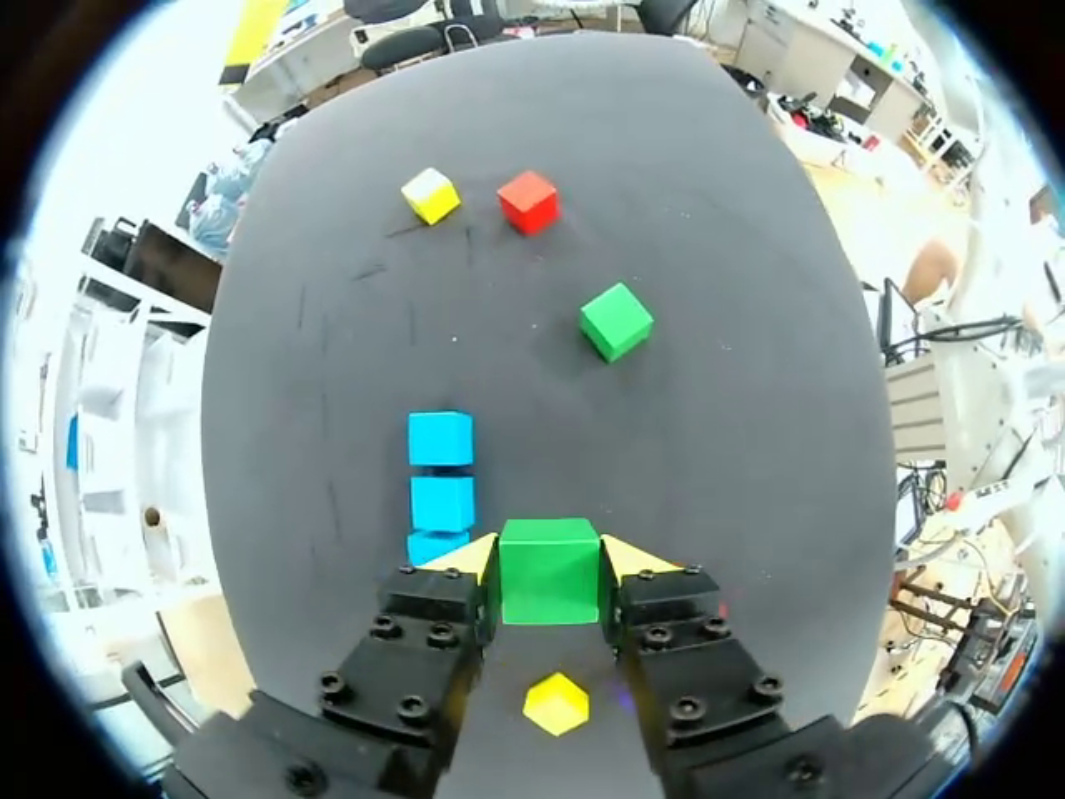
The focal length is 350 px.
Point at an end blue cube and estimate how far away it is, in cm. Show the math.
Pixel: (438, 433)
Opposite edges: (440, 411), (440, 465)
Size in the image = 465 - 411 = 54 px
Actual size ≈ 3.0 cm
Depth = focal length * actual size / size in the image = 350 * 3.0 / 54 = 19.4 cm
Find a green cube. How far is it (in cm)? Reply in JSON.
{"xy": [549, 556], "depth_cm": 9.7}
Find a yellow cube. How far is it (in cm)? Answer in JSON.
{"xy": [430, 192], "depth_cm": 21.5}
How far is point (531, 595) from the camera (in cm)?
9.6
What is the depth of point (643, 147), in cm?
24.3
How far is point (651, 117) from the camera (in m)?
0.249
